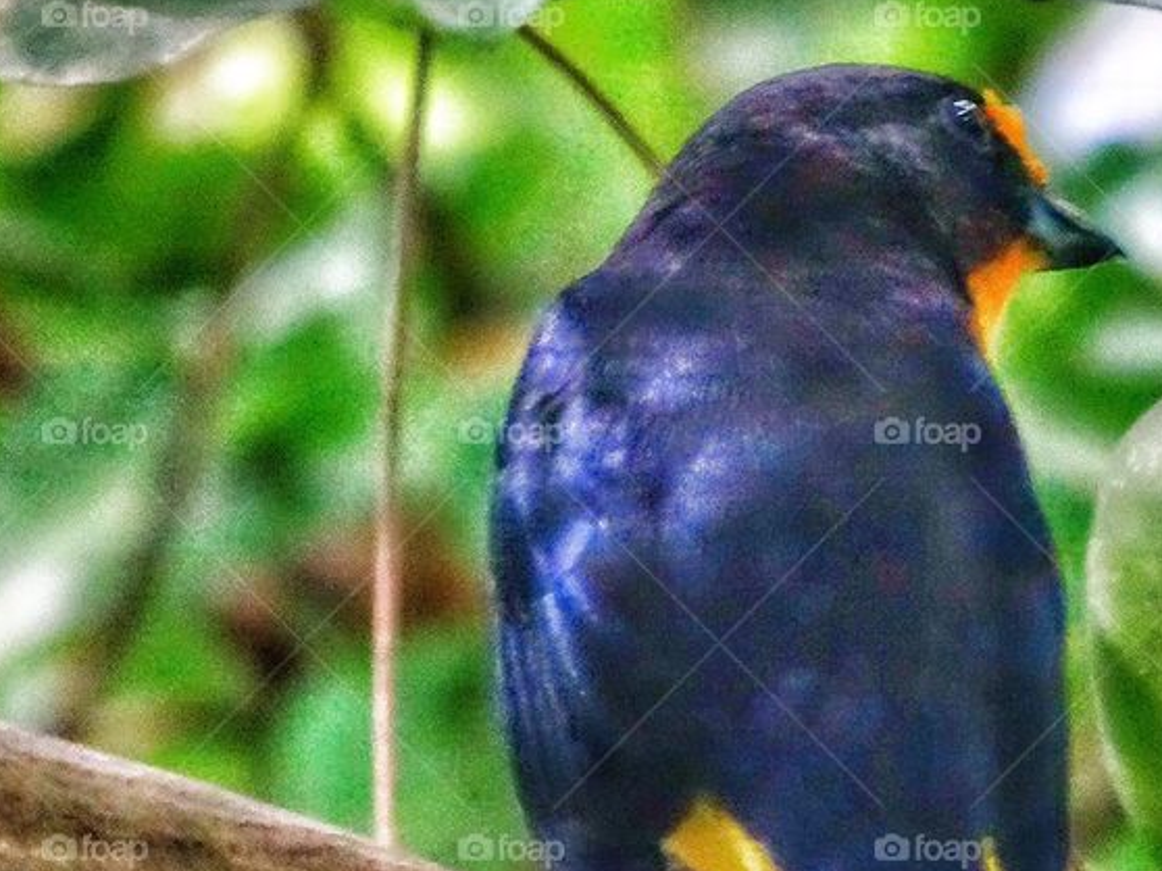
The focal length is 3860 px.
What's the spatial distance between the thin twig at (392, 463) and the bird at (806, 565) in mm? No need to be exact.
53 millimeters.
Can you tell how far the bird at (806, 565) is from the camera in mm? No need to be exact.
356 millimeters.
